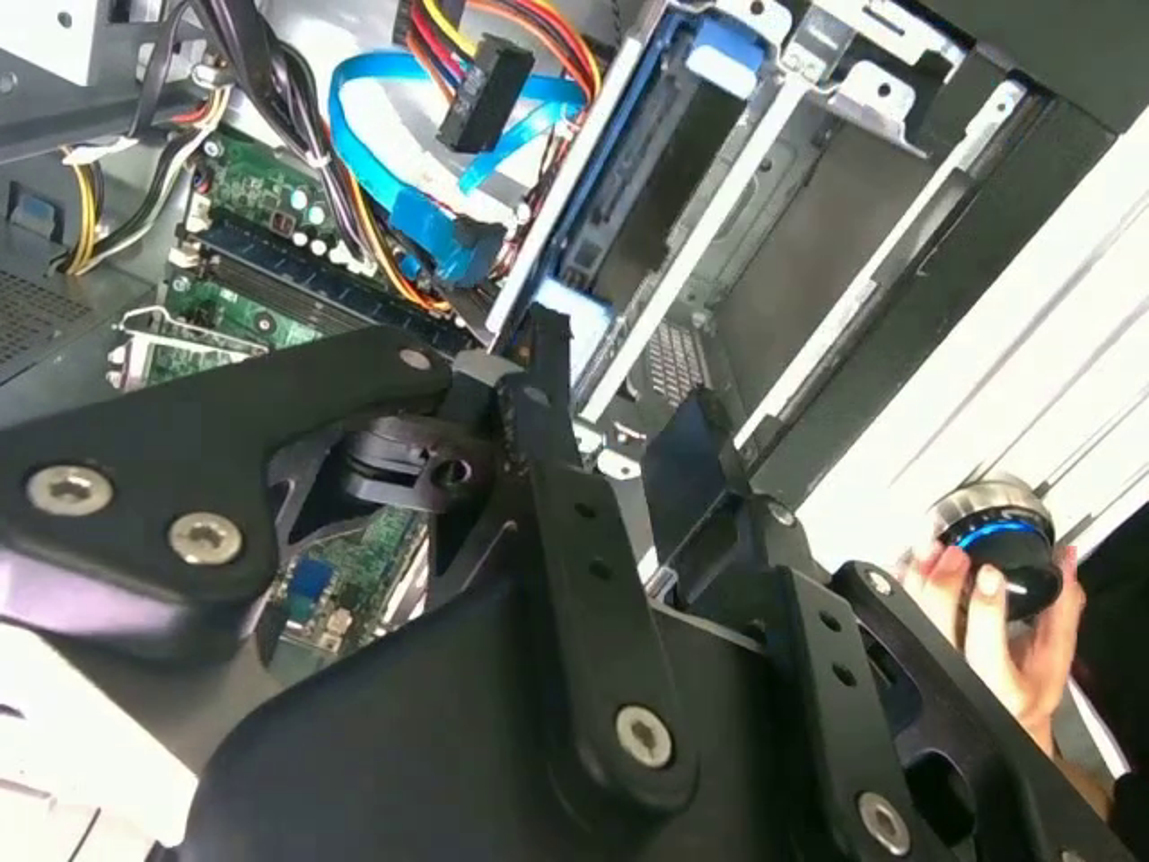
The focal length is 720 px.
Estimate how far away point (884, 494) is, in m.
0.42
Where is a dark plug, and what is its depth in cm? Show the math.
Position in the image: (487, 81)
Opposite edges: (460, 151), (512, 41)
Size in the image = √((512 - 460)² + (151 - 41)²) = 122 px
Real size ≈ 2.5 cm
Distance = focal length × real size / size in the image = 720 × 2.5 / 122 = 14.8 cm
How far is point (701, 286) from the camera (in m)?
0.36
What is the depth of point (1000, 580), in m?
0.38
